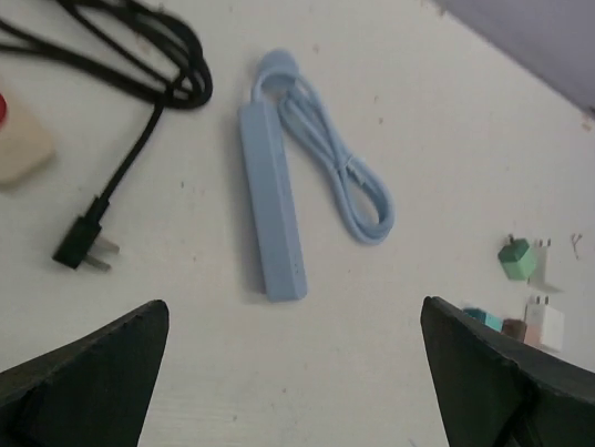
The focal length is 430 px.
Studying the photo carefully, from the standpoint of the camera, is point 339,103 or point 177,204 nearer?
point 177,204

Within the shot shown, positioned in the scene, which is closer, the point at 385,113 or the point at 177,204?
the point at 177,204

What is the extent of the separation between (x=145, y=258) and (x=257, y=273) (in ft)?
0.317

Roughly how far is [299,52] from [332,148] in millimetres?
111

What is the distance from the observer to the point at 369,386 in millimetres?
435

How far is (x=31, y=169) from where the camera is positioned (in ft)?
0.973

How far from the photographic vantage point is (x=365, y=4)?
0.520 m

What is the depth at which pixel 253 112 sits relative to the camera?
382 millimetres

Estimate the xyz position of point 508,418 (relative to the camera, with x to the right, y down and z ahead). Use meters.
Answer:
(0.042, 0.039, 0.082)

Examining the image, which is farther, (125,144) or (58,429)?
(125,144)

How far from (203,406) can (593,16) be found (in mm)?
728

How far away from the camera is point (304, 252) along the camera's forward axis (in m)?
0.418

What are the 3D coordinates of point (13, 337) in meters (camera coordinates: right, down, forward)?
(-0.190, 0.077, 0.295)

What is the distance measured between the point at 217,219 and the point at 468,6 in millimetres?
509

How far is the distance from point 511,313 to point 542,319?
0.137 feet

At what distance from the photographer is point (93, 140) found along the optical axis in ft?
1.111

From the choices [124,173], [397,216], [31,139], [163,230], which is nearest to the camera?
[31,139]

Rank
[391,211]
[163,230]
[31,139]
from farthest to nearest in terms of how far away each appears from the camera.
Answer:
[391,211]
[163,230]
[31,139]

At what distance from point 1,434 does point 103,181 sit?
0.294m

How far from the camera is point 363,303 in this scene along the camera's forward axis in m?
0.447

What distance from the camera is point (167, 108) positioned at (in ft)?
1.219

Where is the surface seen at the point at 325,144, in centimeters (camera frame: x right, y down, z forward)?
(2.8, -7.8, 43.2)

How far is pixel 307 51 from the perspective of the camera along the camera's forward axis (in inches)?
18.18
